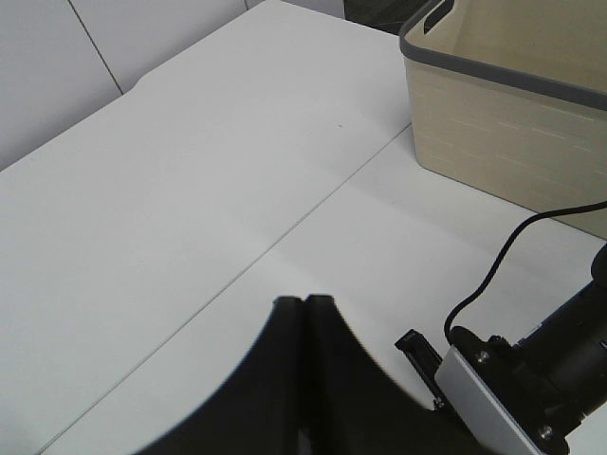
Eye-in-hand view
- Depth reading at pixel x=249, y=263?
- around 0.650m
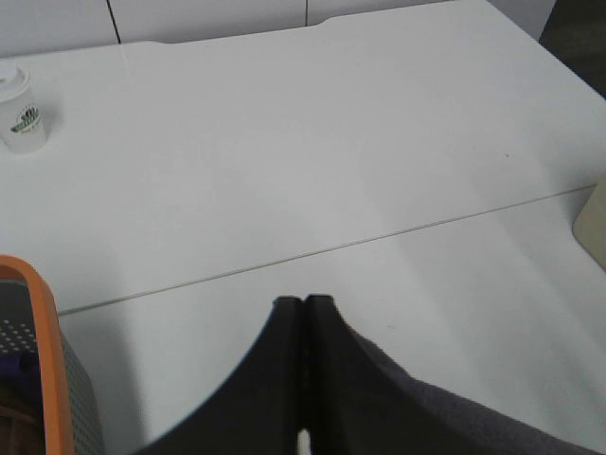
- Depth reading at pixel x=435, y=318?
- around 0.573m
